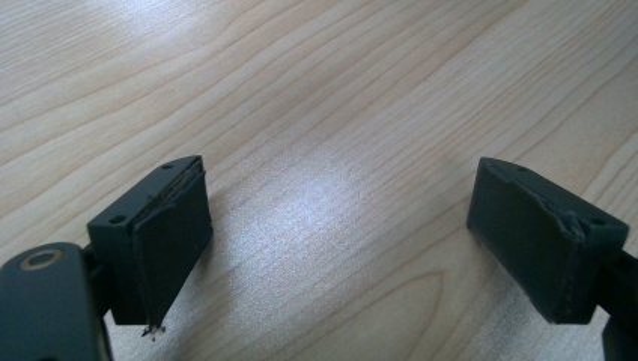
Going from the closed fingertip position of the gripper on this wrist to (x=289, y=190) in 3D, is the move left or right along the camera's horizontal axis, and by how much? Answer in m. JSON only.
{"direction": "left", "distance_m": 0.019}

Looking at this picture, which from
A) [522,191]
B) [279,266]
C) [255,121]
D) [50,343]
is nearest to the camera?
[50,343]

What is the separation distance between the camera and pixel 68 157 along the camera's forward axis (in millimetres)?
110

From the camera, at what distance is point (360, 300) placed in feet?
0.31

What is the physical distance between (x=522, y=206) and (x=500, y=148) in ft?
0.15

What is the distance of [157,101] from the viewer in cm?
12.0

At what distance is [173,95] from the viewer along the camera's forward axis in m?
0.12

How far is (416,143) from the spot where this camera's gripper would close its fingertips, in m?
0.03

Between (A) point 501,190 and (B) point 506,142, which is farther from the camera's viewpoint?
(B) point 506,142

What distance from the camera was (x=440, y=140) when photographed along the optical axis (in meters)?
0.12

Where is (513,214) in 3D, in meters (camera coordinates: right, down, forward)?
(0.047, 0.008, 0.078)

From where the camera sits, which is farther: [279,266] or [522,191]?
[279,266]

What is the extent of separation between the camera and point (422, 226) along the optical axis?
103mm

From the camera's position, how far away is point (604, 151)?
0.12 m

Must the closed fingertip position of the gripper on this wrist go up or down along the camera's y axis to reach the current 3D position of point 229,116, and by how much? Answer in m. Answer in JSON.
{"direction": "up", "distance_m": 0.025}

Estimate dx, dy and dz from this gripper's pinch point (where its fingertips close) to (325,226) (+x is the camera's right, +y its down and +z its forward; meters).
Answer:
(-0.008, 0.012, -0.009)

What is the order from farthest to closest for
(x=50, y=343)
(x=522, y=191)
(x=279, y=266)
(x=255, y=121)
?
(x=255, y=121) → (x=279, y=266) → (x=522, y=191) → (x=50, y=343)

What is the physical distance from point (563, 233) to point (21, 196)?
0.491 ft

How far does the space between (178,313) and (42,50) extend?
119 mm

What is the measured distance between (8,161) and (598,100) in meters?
0.21

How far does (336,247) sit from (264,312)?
0.03 meters

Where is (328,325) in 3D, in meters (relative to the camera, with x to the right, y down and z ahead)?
(0.003, 0.040, 0.091)

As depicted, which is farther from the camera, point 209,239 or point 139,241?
point 209,239

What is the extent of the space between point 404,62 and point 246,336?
4.44 inches

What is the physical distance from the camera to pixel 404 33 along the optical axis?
0.14 m

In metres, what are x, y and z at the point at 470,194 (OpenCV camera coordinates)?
(0.050, 0.005, 0.108)

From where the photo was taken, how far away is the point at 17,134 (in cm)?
11.3
